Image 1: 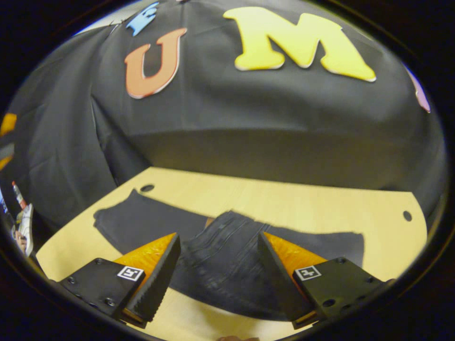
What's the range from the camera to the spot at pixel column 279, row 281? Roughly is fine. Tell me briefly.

7 cm.

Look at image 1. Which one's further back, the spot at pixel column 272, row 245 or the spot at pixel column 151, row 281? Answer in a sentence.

The spot at pixel column 272, row 245, it's more distant.

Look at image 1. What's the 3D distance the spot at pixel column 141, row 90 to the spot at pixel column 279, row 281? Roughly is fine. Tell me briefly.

Estimated: 61 cm.

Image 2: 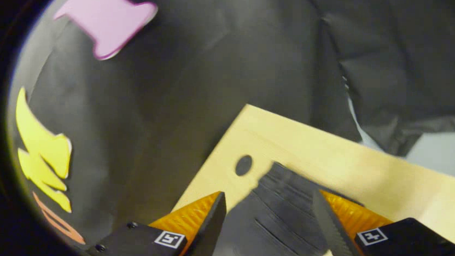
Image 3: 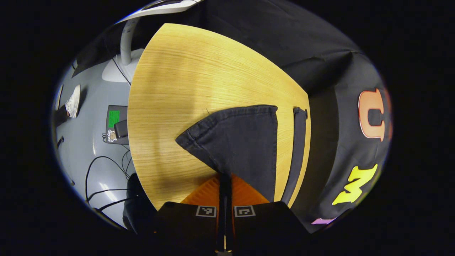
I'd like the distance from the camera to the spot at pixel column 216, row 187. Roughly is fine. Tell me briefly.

Estimated at 11 cm.

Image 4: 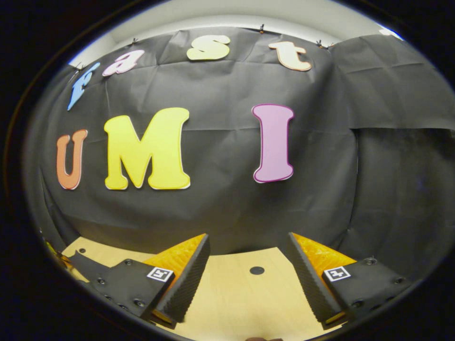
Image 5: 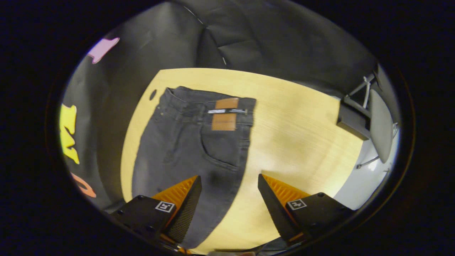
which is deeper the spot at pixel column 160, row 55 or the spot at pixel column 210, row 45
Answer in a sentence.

The spot at pixel column 210, row 45 is the more distant one.

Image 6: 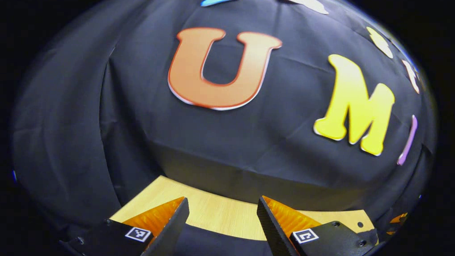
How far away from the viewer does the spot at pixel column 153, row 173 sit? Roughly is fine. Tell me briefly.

Close to 53 cm.

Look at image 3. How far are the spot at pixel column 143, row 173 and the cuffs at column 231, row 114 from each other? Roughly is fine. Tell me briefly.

13 cm or so.

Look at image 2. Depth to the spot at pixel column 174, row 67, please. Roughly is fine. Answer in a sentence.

It's roughly 40 cm from the lens.

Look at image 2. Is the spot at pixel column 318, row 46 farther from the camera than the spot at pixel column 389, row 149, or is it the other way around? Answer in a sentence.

The spot at pixel column 389, row 149 is further.

